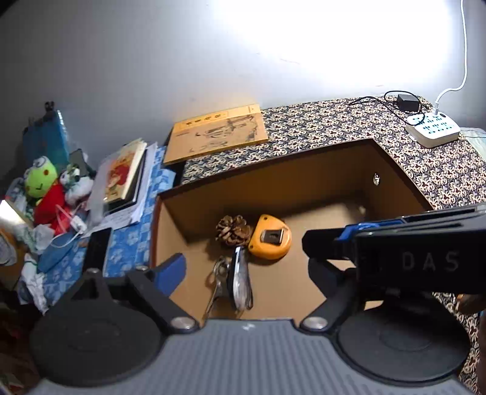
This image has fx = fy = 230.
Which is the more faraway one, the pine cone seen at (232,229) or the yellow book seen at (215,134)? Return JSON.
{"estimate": "yellow book"}
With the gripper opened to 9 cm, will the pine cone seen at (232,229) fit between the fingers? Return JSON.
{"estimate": true}
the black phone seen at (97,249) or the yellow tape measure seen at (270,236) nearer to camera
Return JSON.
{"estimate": "yellow tape measure"}
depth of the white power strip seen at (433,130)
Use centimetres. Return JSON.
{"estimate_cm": 37.8}
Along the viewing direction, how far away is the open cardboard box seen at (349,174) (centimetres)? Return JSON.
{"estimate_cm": 32.2}
